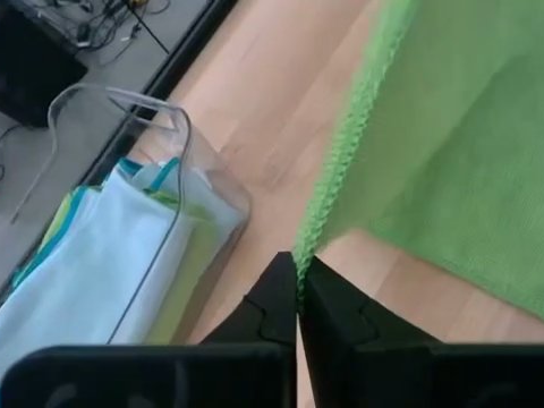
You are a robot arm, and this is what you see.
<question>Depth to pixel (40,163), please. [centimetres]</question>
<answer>205.5 centimetres.</answer>
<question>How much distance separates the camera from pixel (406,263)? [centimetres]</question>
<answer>24.3 centimetres.</answer>
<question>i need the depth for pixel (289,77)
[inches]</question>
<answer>13.6 inches.</answer>
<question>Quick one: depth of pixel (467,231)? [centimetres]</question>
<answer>23.5 centimetres.</answer>
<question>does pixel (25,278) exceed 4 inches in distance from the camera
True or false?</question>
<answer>True.</answer>
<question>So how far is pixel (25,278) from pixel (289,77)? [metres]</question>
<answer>0.276 metres.</answer>
